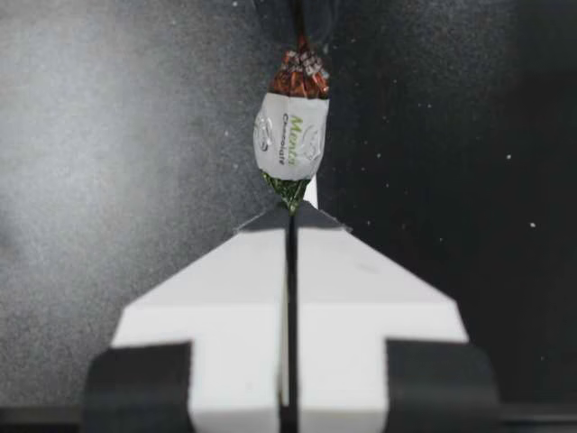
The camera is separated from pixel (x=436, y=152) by 0.341 metres.
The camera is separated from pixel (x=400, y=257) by 0.344 metres.
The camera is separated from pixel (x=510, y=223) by 0.339 metres.
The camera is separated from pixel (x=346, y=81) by 0.346 metres.
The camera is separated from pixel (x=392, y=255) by 0.344 metres.
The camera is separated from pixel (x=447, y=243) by 0.341 metres.
